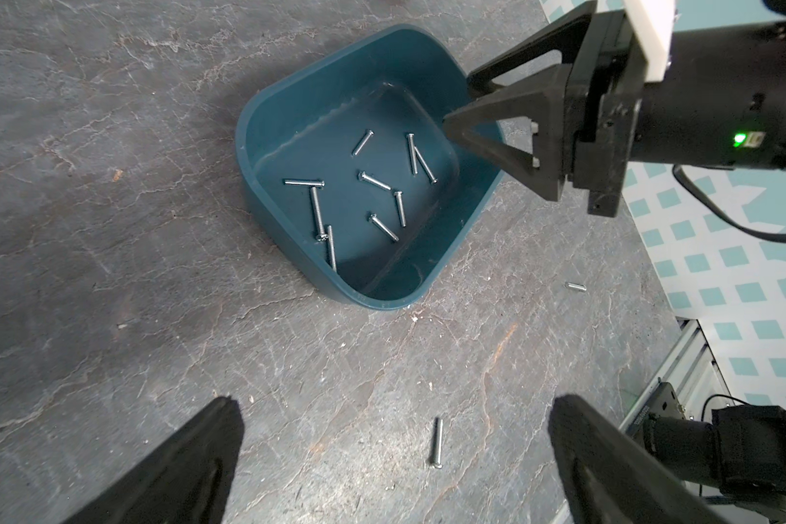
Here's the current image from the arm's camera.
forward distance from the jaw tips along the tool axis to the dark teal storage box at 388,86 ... 31.6 centimetres.
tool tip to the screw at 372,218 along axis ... 20.4 centimetres.
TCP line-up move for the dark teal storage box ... 0.2 centimetres left; 6.1 centimetres up.
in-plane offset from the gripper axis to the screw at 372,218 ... 1.6 centimetres left; 3.3 centimetres down.
